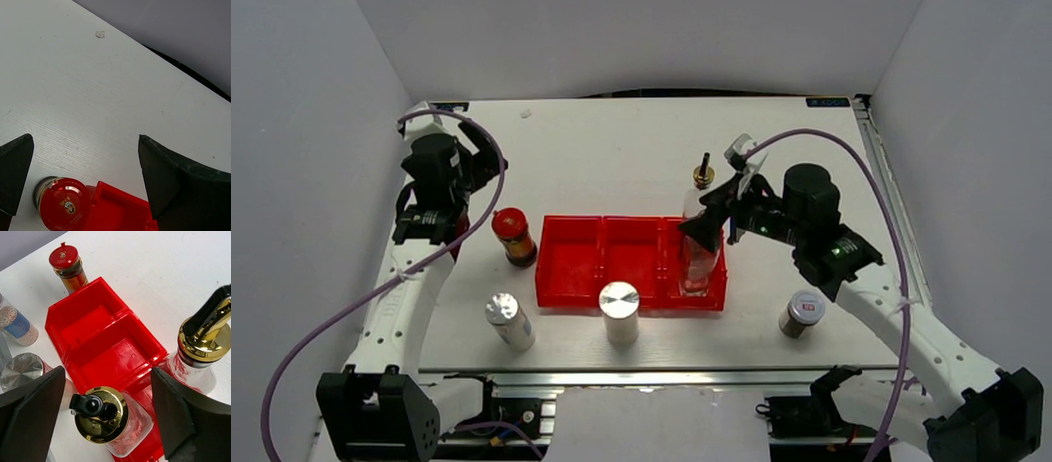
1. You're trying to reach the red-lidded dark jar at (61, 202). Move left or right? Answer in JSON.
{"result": "left"}
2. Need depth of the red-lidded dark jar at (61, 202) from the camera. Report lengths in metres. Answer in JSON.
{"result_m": 0.232}
